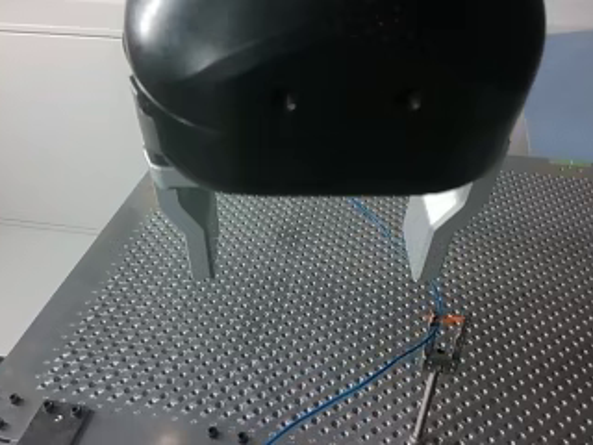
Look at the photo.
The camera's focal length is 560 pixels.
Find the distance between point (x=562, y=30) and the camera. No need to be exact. 1.4 meters
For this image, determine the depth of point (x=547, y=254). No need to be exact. 0.8 meters
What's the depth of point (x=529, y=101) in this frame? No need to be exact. 1.3 meters
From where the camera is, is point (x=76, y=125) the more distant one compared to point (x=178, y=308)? Yes
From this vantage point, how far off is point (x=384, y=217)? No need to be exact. 0.9 meters
